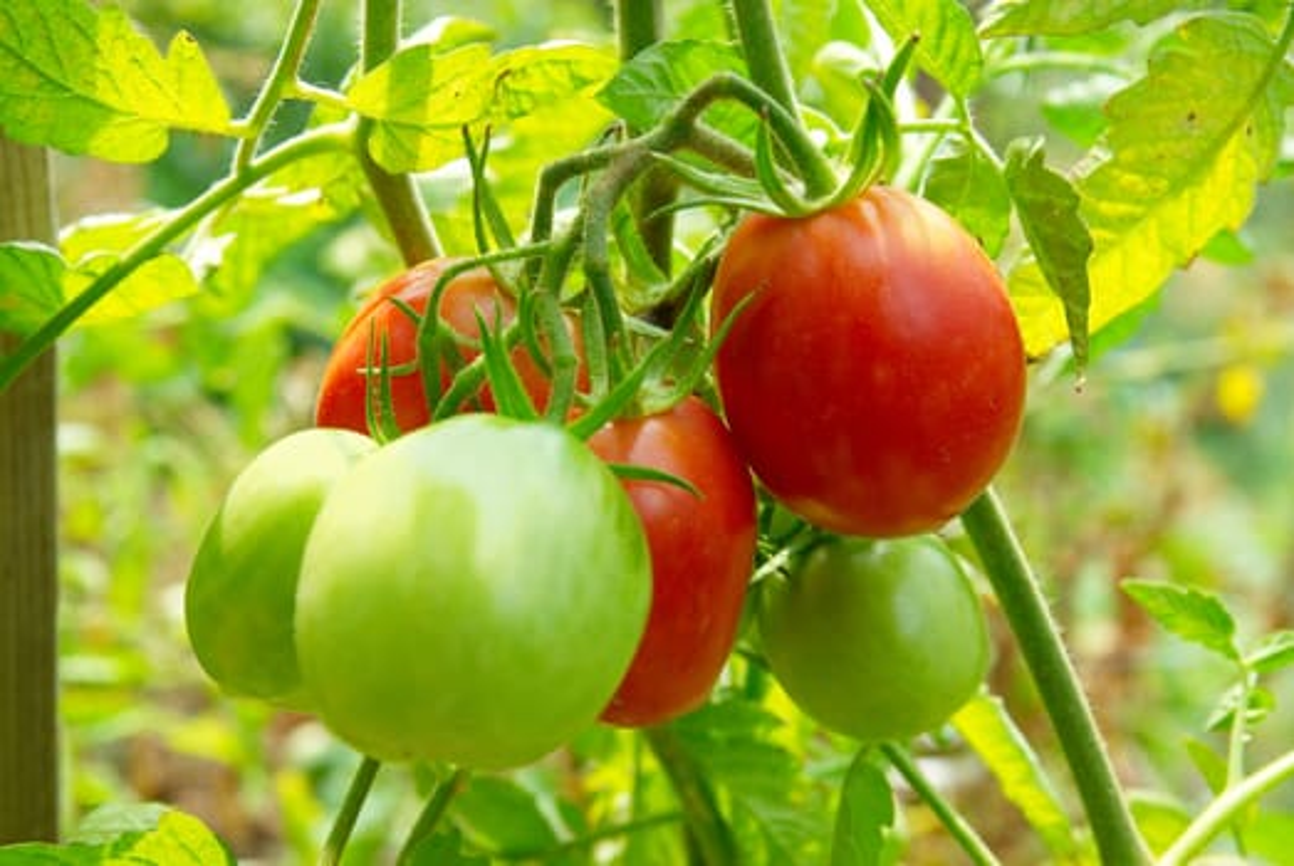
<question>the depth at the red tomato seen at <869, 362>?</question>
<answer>Approximately 20.2 inches</answer>
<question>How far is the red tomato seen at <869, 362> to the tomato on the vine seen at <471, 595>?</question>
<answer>Approximately 4.1 inches</answer>
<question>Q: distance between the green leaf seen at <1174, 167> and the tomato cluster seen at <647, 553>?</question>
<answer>Approximately 7.3 inches</answer>
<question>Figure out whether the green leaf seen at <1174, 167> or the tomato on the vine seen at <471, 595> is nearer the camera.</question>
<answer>The tomato on the vine</answer>
